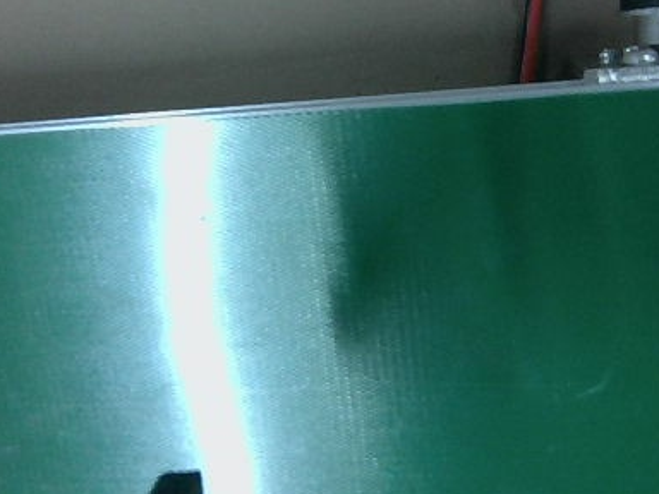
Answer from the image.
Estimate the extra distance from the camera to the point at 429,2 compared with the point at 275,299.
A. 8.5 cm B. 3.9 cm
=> B
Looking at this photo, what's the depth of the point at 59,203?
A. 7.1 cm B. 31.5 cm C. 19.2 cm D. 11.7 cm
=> C
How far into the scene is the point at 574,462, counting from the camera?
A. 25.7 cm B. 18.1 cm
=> B
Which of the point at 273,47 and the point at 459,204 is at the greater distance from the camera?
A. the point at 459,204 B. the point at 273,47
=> B
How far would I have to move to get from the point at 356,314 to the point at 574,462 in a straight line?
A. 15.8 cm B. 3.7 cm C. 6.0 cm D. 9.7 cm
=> C
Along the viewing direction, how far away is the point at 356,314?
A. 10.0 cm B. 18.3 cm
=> B
